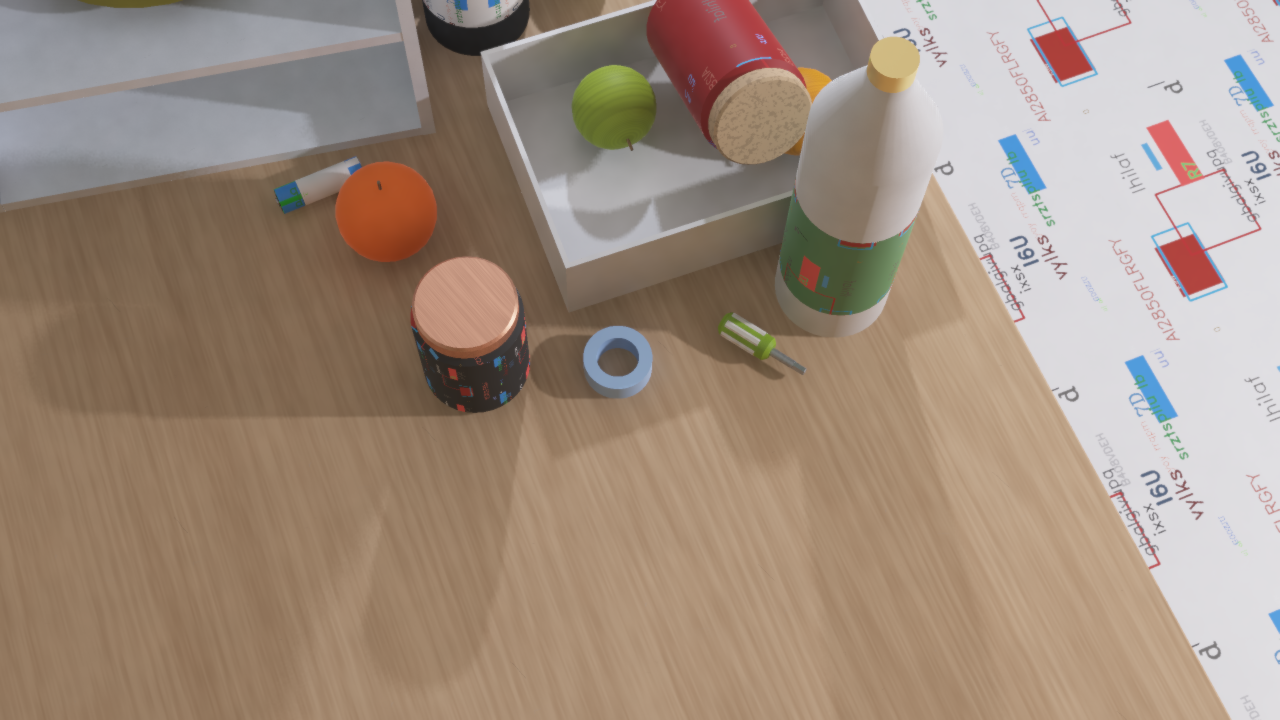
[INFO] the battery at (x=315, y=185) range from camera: 126cm
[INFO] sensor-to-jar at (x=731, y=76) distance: 116cm
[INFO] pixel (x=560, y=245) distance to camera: 118cm
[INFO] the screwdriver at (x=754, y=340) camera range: 121cm
